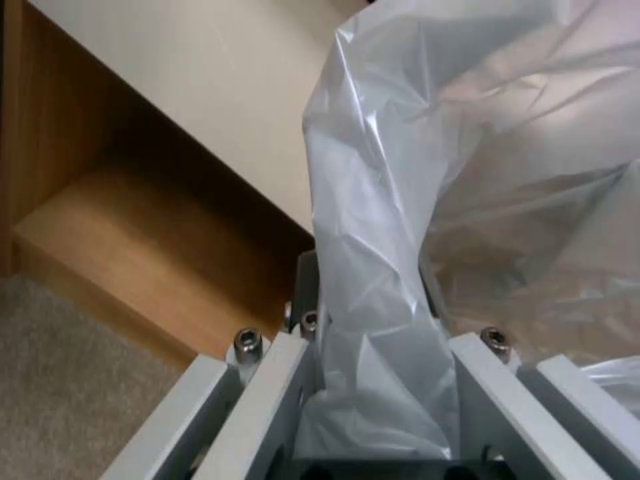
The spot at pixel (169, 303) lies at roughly 43.0 cm from the camera.
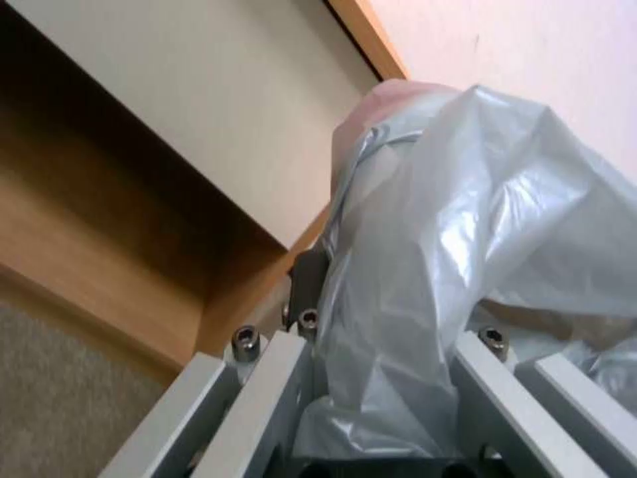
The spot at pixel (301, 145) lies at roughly 25.5 cm from the camera.
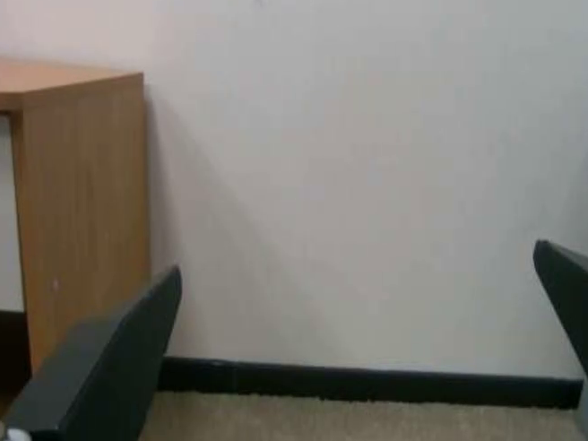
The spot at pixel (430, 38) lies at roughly 69.9 cm from the camera.
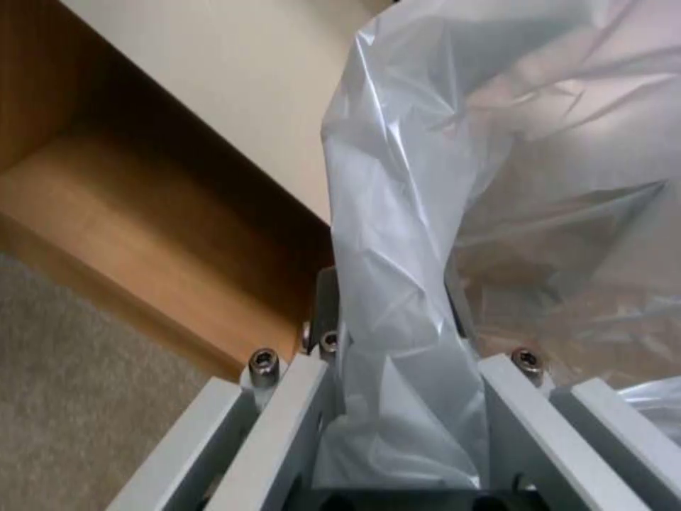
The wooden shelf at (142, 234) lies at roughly 45.3 cm from the camera.
